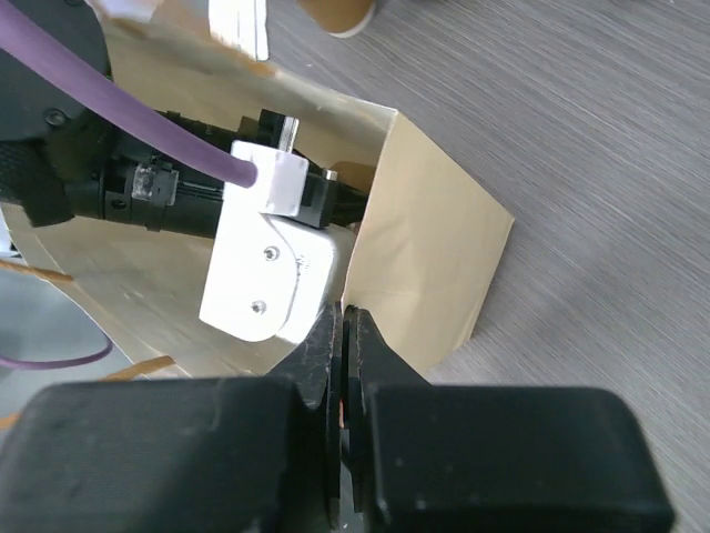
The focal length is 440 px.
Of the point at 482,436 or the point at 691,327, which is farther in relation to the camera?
the point at 691,327

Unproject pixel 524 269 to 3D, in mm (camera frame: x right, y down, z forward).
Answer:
(142, 3, 367)

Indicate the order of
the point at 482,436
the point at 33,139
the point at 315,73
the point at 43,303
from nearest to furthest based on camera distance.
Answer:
the point at 482,436 < the point at 33,139 < the point at 315,73 < the point at 43,303

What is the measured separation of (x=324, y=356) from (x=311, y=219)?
2.27 inches

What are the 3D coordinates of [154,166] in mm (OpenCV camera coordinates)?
(-87, -43, 186)

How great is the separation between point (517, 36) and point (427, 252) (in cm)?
30.4

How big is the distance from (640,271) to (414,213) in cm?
25.6

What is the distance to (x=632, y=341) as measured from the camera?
1.082 feet

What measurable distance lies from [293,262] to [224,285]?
2.7 centimetres

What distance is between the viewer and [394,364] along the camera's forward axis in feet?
0.308

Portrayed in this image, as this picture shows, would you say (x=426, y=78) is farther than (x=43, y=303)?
No

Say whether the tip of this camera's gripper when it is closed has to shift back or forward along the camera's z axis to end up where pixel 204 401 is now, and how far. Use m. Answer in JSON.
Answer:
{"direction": "back", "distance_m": 0.115}

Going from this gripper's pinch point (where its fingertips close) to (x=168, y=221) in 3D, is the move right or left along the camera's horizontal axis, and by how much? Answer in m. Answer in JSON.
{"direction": "left", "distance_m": 0.084}

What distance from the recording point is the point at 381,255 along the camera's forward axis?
0.158 meters

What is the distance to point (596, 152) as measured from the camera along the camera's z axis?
356 mm

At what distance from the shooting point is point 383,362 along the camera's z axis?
9.5 centimetres

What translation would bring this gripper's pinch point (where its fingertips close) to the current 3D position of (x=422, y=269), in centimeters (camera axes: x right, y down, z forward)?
(3.3, -1.7, 4.9)

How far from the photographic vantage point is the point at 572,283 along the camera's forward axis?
35.1 centimetres

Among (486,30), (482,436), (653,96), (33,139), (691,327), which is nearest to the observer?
(482,436)

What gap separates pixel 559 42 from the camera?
1.241 feet

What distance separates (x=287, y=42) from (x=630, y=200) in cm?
39.0

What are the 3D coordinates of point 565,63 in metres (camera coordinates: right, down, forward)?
(0.181, -0.176, 0.374)

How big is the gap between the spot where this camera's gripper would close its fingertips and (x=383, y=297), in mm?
24

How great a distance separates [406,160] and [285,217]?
4.7 centimetres

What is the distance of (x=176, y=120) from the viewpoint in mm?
190

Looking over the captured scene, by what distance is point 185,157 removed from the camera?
0.116 metres
